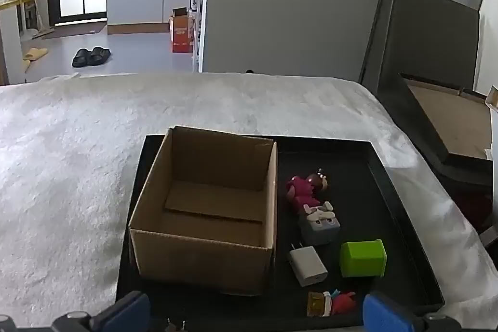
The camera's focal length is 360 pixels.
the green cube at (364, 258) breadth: 0.057 m
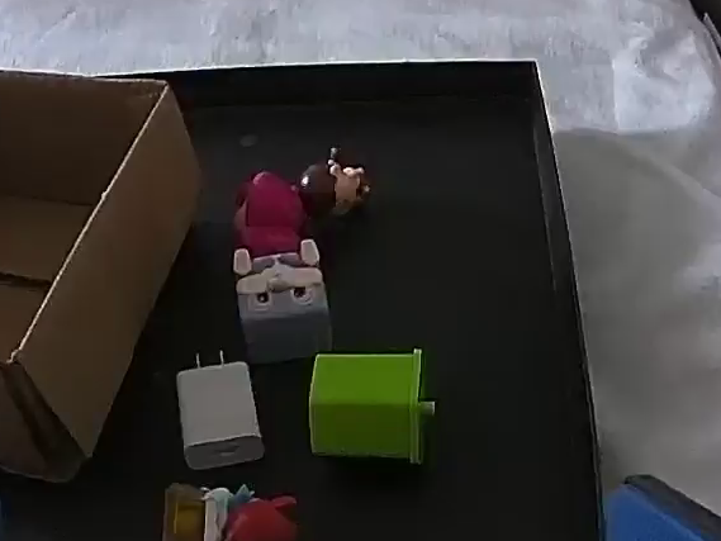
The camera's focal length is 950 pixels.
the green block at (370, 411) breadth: 0.051 m
